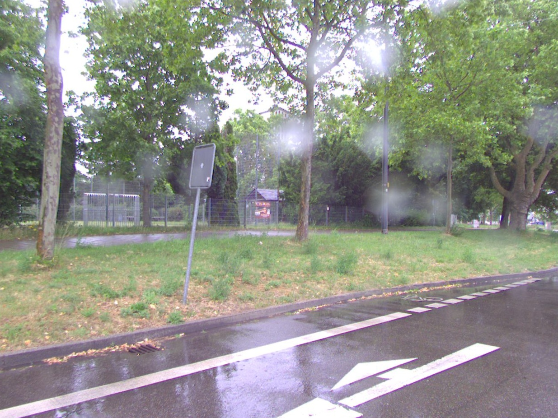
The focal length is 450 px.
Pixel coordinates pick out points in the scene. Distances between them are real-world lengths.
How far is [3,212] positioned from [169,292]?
1034 centimetres

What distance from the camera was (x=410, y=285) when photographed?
414 inches

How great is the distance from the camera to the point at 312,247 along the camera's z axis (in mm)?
12900

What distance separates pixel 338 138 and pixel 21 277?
2766 centimetres

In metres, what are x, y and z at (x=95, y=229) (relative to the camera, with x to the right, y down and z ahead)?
(-6.92, 0.74, 16.36)

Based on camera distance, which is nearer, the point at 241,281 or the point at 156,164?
the point at 241,281

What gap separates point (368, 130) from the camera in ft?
94.6

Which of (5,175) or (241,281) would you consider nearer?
(241,281)

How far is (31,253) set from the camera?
7840 mm

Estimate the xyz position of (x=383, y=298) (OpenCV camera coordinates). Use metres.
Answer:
(2.18, 1.81, 9.66)

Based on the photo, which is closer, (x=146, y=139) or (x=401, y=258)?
(x=401, y=258)

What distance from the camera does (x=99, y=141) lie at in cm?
1882

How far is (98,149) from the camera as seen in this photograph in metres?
20.1

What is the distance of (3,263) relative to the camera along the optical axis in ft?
25.2

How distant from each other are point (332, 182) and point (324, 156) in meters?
1.69

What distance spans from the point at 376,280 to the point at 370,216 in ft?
89.5

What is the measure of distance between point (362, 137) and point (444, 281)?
1923 centimetres

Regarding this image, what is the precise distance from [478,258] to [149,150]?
38.2 feet

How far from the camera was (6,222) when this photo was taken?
47.7ft

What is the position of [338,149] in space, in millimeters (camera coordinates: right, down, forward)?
(3841, -3721, 29930)

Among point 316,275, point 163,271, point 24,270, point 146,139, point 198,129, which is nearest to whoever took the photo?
point 24,270

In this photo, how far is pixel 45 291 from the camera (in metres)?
6.42

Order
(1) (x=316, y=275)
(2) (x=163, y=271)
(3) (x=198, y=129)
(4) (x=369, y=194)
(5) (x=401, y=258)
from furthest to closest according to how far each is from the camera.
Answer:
(4) (x=369, y=194) > (3) (x=198, y=129) > (5) (x=401, y=258) > (1) (x=316, y=275) > (2) (x=163, y=271)
